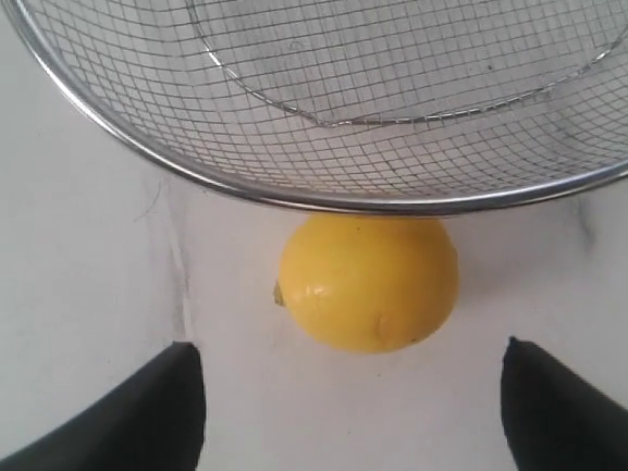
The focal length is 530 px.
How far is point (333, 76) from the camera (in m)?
0.22
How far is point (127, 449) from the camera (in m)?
0.08
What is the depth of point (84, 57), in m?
0.16
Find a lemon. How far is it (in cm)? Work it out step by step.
Position in the image: (368, 285)
Endpoints: (278, 280), (457, 288)
Apparent size = sqrt((457 - 278)^2 + (288 - 280)^2) = 179 px
Actual size ≈ 6.3 cm
Distance from the camera = focal length * actual size / apparent size = 530 * 6.3 / 179 = 18.7 cm
